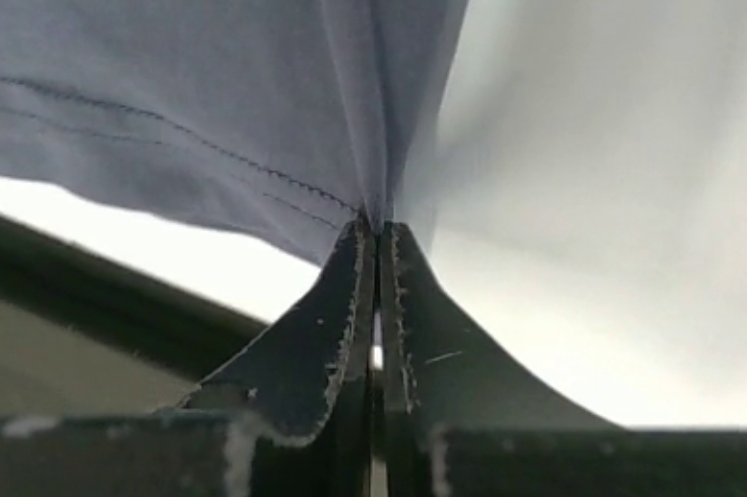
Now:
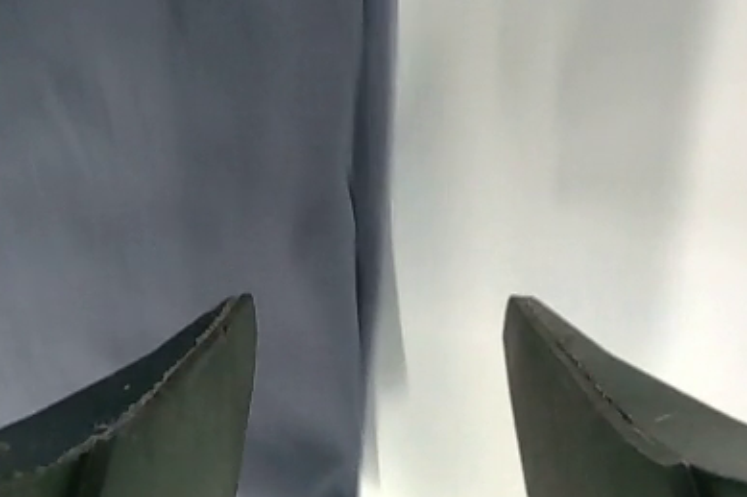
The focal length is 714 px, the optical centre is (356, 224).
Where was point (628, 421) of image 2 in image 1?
on the gripper
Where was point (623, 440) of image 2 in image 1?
on the gripper
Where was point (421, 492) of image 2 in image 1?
out of view
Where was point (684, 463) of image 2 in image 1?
on the gripper
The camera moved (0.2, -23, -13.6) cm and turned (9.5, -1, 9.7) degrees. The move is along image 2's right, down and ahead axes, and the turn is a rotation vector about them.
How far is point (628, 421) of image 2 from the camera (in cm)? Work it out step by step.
Match in image 1: it moves with the camera, so can't triangulate
Estimated depth ≈ 8.2 cm
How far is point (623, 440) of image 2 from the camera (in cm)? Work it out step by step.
Match in image 1: it moves with the camera, so can't triangulate
Estimated depth ≈ 7.8 cm
